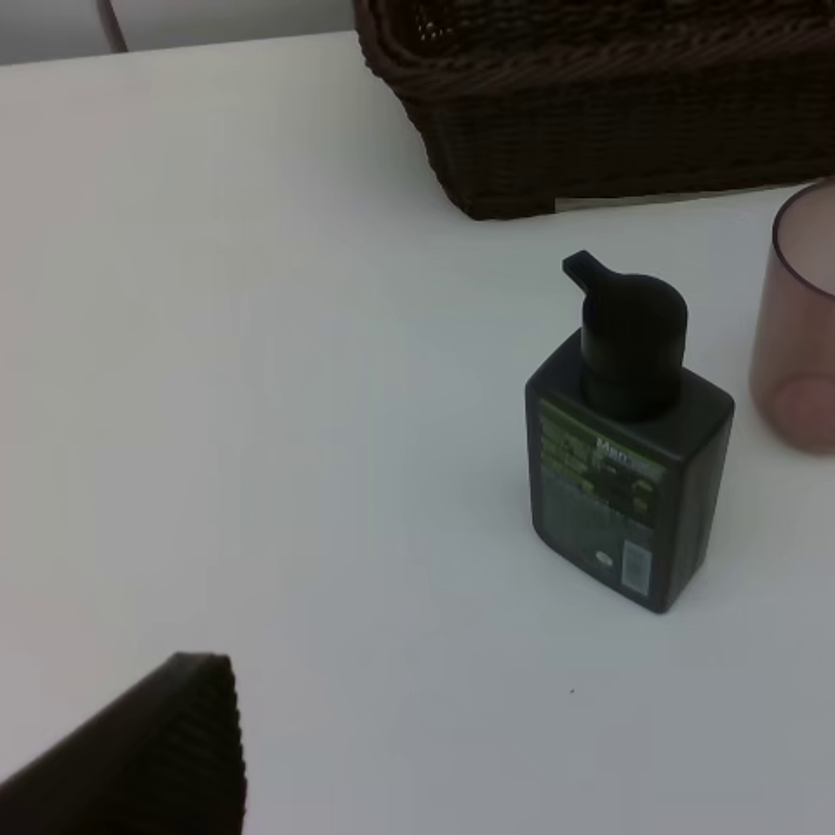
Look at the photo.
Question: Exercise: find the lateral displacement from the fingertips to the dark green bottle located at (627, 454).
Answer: Best guess: 2.2 cm to the right.

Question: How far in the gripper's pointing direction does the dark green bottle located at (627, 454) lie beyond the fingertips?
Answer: 19.6 cm in the pointing direction.

